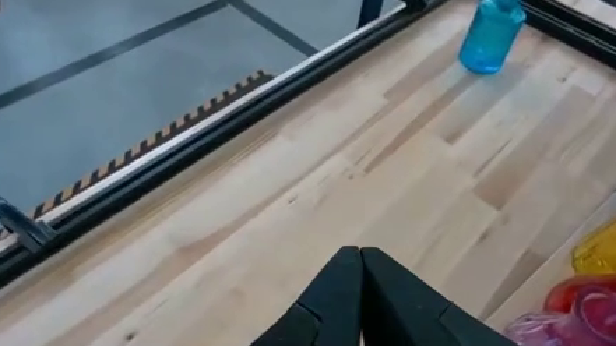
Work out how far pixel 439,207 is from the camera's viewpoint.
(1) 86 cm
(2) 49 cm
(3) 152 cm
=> (2) 49 cm
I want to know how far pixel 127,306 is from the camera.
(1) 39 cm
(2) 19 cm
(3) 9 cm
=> (1) 39 cm
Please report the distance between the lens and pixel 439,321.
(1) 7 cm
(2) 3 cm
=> (1) 7 cm
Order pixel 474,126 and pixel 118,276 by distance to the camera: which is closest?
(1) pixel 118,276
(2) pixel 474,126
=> (1) pixel 118,276
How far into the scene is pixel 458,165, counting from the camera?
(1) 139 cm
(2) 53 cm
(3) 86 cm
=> (2) 53 cm
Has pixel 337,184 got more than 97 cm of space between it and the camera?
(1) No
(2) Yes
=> (1) No
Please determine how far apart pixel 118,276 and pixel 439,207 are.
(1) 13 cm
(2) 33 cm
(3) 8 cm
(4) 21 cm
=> (2) 33 cm
